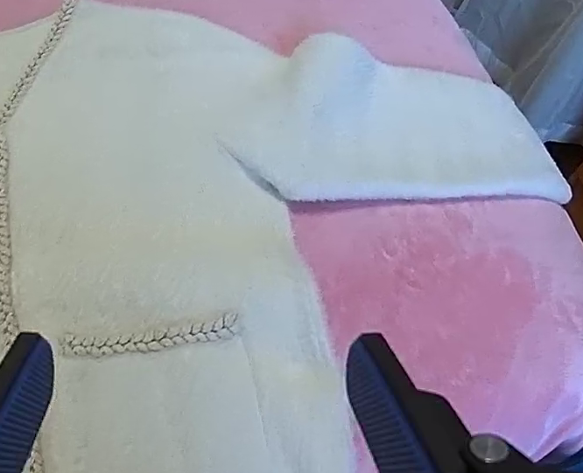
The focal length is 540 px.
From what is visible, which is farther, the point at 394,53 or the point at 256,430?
the point at 394,53

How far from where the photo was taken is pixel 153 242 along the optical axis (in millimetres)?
450

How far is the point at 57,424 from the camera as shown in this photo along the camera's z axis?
36.7 centimetres

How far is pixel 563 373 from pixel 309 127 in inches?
13.61

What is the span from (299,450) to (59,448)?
0.19 m

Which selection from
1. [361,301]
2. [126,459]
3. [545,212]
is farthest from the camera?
[545,212]

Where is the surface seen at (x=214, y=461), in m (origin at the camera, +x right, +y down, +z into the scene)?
(-0.053, 0.173, 0.384)

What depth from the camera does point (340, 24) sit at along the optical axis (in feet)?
2.01

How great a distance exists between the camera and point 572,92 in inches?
42.26

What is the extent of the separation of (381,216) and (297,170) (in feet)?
0.30

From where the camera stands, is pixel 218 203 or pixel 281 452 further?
pixel 218 203

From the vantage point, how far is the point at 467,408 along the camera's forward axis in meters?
0.44

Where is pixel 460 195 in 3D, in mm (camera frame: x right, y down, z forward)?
(172, -39, 524)

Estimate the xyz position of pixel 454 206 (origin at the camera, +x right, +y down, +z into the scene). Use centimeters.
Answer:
(16.4, -2.8, 52.1)

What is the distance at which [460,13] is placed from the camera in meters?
1.22

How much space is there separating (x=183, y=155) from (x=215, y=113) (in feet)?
0.19

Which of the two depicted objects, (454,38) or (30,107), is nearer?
(30,107)

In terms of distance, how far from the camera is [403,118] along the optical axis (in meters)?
0.55

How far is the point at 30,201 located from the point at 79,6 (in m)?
0.26

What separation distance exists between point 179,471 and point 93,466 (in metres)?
0.07

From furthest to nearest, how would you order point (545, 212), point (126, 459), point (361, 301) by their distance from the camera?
1. point (545, 212)
2. point (361, 301)
3. point (126, 459)

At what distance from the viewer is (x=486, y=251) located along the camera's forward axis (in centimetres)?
50.3

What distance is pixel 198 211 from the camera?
18.57 inches
